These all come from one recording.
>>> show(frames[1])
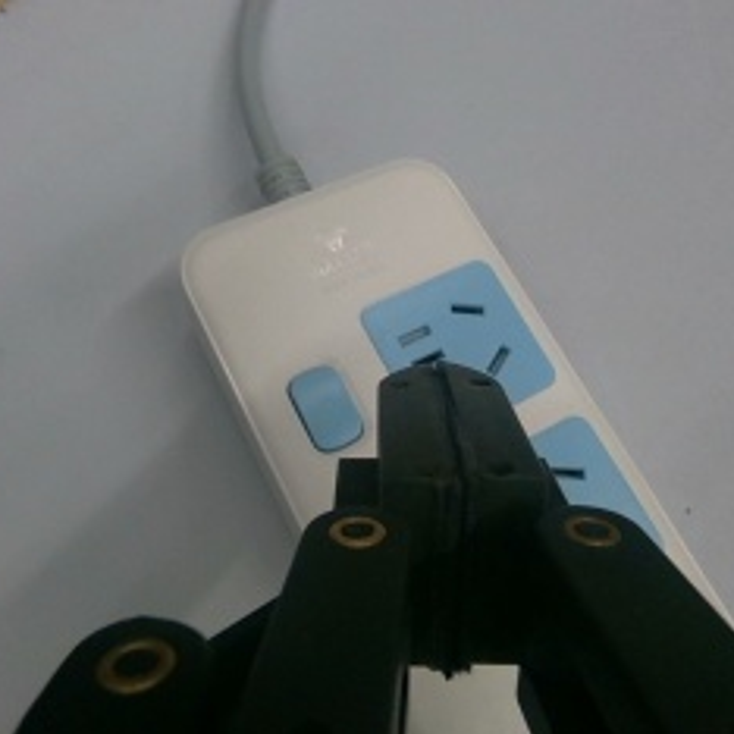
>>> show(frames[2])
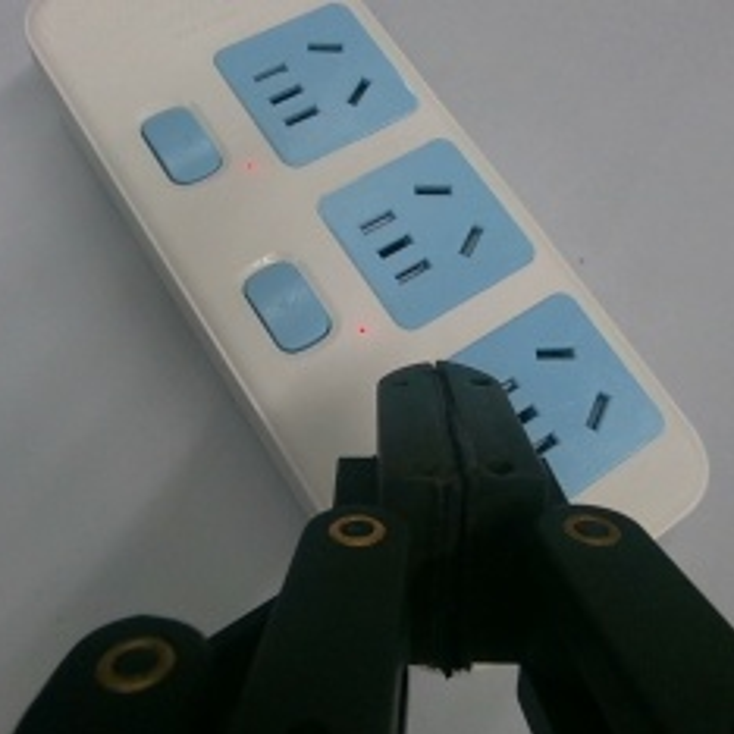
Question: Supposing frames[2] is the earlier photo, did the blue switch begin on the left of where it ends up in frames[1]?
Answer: Yes

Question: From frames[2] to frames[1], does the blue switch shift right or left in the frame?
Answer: Right

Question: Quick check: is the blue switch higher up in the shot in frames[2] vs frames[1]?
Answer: Yes

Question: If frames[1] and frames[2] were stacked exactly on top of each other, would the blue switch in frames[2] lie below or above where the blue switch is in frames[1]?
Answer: Above

